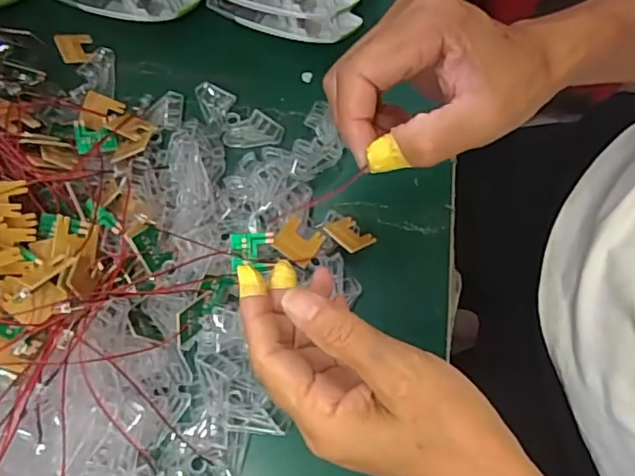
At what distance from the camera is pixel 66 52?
0.39 metres

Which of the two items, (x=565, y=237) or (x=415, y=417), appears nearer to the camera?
(x=415, y=417)

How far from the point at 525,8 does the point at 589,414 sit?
2.245ft

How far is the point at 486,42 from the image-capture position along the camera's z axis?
244 millimetres

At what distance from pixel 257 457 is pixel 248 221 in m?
0.14

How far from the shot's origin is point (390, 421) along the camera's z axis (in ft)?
0.74

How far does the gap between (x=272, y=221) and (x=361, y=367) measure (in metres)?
0.14

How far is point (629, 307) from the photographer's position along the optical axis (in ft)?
1.23

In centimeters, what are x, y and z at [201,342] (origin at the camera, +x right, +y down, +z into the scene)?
(-6.7, 6.1, 32.4)

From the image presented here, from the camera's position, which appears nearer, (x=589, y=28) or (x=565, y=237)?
(x=589, y=28)

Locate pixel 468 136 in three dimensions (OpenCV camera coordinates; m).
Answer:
(0.064, -0.043, 0.240)

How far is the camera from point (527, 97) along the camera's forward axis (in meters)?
0.26

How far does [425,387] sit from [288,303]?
6.6cm

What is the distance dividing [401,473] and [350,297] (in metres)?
0.13

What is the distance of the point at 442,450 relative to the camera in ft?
0.72

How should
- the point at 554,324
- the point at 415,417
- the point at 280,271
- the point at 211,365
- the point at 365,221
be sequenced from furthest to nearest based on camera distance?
the point at 554,324, the point at 365,221, the point at 211,365, the point at 280,271, the point at 415,417

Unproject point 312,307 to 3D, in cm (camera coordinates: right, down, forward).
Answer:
(-0.2, 3.0, 24.5)

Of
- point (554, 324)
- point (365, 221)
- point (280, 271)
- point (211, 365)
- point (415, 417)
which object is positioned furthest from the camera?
point (554, 324)

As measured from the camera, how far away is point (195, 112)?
38.4cm

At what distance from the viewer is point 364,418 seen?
0.750 ft

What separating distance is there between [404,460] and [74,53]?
0.34m

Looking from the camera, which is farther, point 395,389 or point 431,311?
point 431,311

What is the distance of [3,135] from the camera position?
31.2 cm
